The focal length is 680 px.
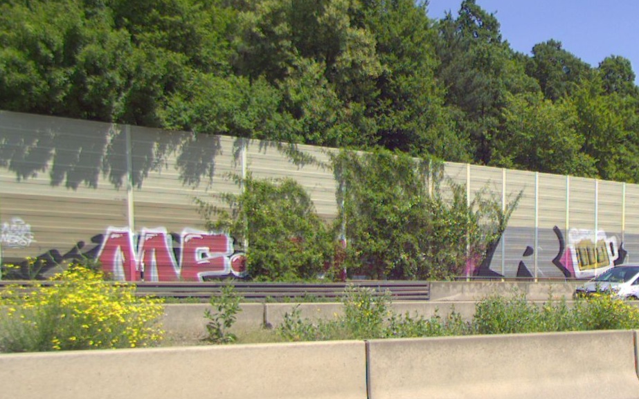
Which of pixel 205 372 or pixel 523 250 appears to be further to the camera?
pixel 523 250

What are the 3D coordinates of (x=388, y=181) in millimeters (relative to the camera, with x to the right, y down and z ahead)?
(2900, -721, 28656)

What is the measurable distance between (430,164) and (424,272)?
457cm

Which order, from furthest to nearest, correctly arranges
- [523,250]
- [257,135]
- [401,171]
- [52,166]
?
[523,250] → [401,171] → [257,135] → [52,166]

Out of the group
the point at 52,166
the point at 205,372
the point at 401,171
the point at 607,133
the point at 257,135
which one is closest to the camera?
the point at 205,372

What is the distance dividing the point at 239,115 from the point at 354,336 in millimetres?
20291

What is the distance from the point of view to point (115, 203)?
2517 cm

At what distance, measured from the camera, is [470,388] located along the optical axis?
6.46 m

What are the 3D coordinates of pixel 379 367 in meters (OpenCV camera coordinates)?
(0.54, 1.48, 6.15)

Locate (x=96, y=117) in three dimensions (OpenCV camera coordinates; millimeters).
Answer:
(-7428, -2601, 25084)

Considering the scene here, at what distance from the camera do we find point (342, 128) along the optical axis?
2897 centimetres

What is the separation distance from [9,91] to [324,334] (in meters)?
20.5

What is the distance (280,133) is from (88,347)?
2216cm

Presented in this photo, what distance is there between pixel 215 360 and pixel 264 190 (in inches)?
839

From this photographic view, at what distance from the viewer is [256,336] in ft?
21.6

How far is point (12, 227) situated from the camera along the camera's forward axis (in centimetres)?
2409

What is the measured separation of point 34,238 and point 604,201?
25.8 m

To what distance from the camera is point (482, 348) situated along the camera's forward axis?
21.8 feet

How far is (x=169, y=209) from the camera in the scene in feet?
84.6

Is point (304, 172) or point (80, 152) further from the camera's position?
point (304, 172)

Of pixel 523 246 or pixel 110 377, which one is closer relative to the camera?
pixel 110 377

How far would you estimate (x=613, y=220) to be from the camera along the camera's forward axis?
3395 centimetres

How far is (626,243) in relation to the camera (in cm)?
3428
